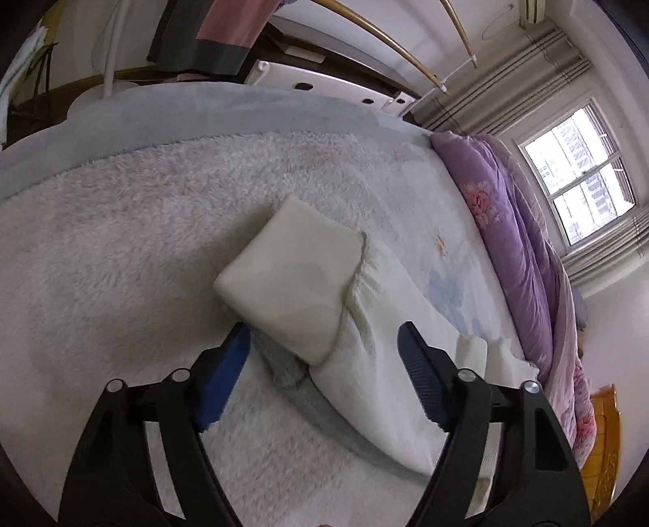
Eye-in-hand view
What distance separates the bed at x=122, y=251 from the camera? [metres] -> approximately 0.105 m
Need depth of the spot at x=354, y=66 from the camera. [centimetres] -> approximately 101.5 cm
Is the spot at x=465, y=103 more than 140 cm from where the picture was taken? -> yes
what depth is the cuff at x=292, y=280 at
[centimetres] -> approximately 13.5 cm
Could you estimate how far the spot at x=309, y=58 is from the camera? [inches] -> approximately 34.1 in
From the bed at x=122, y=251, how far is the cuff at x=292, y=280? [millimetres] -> approximately 101 mm
